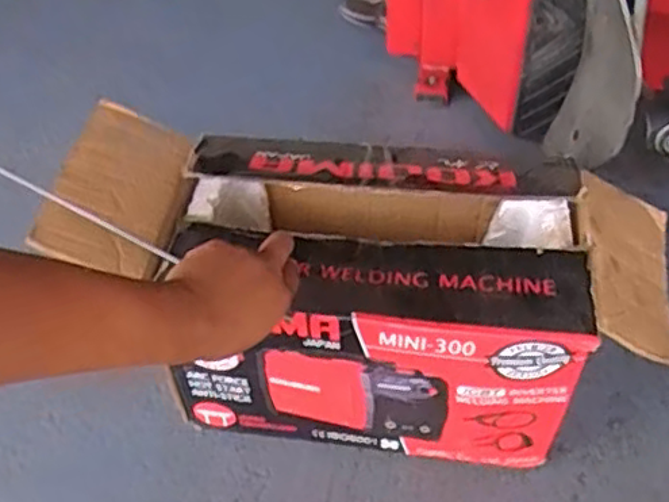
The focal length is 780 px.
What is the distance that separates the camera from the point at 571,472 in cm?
80.8

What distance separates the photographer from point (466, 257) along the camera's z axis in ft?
2.29

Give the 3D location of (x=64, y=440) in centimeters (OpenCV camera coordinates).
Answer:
(-30.4, 21.3, 87.8)

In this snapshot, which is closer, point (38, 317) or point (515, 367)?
point (38, 317)

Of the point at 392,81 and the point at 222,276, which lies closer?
the point at 222,276

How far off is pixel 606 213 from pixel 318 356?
0.30m

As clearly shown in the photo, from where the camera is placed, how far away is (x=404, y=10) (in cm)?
112.3

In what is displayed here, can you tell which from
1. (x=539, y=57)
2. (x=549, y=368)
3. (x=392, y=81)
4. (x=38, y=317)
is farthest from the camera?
(x=392, y=81)

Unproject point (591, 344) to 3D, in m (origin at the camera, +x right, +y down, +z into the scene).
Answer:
(0.208, 0.075, 0.630)

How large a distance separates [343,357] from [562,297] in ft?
0.64

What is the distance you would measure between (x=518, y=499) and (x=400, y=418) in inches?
6.00

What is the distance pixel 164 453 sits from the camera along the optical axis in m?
0.85

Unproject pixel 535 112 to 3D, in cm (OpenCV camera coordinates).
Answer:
(26.1, -17.9, 100.2)

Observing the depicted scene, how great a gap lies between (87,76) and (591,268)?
3.233 feet

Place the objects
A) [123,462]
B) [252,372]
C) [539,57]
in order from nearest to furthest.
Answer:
[252,372] < [123,462] < [539,57]

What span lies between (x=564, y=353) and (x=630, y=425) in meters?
0.26

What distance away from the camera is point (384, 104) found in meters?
1.14

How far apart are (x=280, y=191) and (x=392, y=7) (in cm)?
46.5

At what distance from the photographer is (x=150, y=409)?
0.88m

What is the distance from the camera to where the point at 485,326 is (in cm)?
63.6

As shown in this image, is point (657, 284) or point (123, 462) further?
point (123, 462)

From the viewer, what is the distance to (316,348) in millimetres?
689

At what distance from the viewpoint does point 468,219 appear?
847 mm
